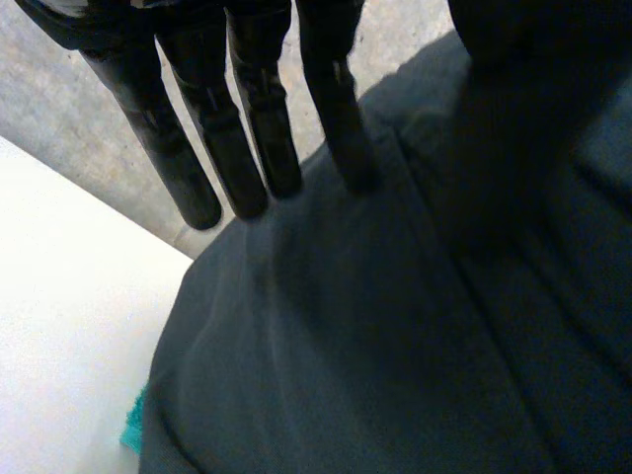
point (27, 168) / point (2, 178) distance (inches): 1.4
point (201, 161) camera distance (inches): 19.2
point (13, 160) depth from viewpoint (inches): 16.1
point (14, 111) distance from point (201, 161) (inches): 8.2
viewer distance to point (27, 168) (inches): 16.3
distance from point (118, 110) to point (143, 257) (inches): 7.0
point (14, 111) camera depth (inches): 16.9
distance camera to point (118, 110) (inches): 17.8
